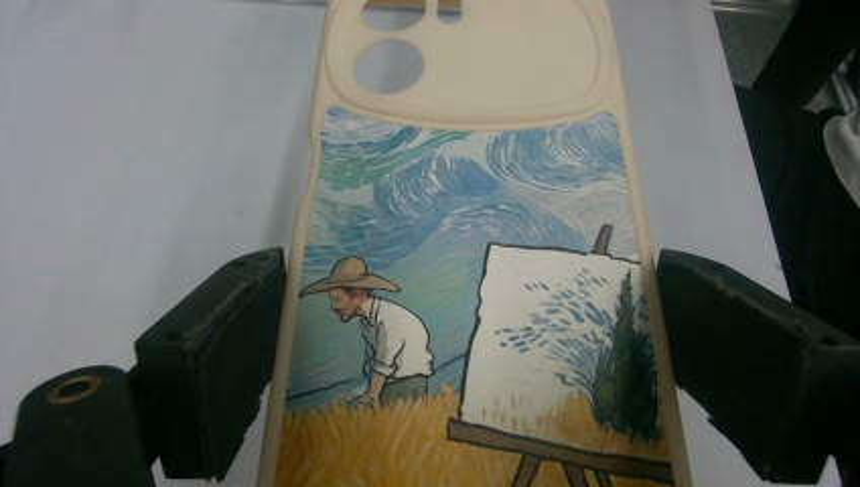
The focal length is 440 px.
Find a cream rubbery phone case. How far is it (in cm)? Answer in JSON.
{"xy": [473, 370], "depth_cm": 8.2}
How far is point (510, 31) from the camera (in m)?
0.117
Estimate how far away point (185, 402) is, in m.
0.062
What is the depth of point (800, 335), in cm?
6.1
